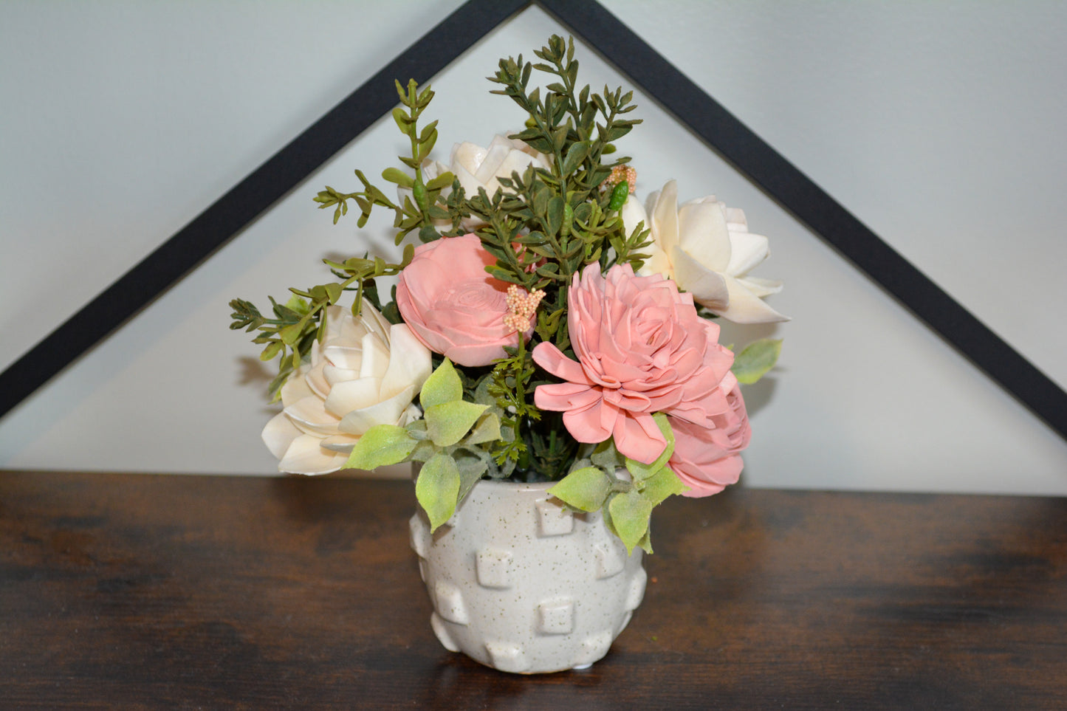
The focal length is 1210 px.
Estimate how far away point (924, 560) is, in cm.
67.3
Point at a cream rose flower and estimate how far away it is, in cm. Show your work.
Location: (348, 390)
Opposite edges: (280, 469), (405, 327)
Span in the image = sqrt((405 - 280)**2 + (469 - 327)**2) = 189 px
Real span ~ 8.3 cm
Distance from the camera = focal length * real span / span in the image = 1210 * 8.3 / 189 = 53.1 cm
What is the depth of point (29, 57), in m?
0.712
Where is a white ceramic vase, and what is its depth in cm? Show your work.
Location: (526, 579)
Opposite edges: (411, 543), (630, 612)
Span in the image = sqrt((630 - 411)**2 + (612 - 543)**2) = 230 px
Real span ~ 10.3 cm
Distance from the camera = focal length * real span / span in the image = 1210 * 10.3 / 230 = 54.2 cm
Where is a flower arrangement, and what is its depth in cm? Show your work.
Location: (525, 318)
Opposite edges: (230, 327), (777, 289)
Span in the image = sqrt((777 - 230)**2 + (327 - 289)**2) = 548 px
Real span ~ 23.1 cm
Distance from the camera = focal length * real span / span in the image = 1210 * 23.1 / 548 = 51.0 cm
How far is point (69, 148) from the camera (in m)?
0.728
